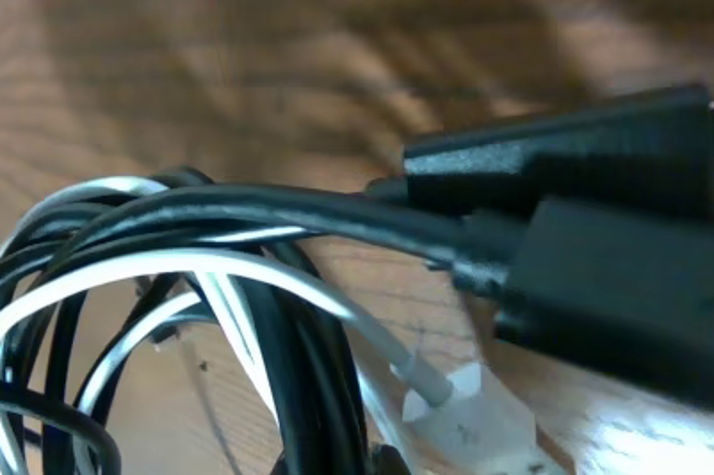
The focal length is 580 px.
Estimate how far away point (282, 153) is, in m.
0.14
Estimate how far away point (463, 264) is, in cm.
7.2
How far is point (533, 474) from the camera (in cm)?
10.7
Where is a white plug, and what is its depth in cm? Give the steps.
Location: (481, 433)
Edges: (460, 466), (523, 404)
Apparent size = sqrt((523 - 460)^2 + (466 - 404)^2) = 88 px
True size: about 1.6 cm
Distance = focal length * true size / apparent size = 580 * 1.6 / 88 = 10.5 cm
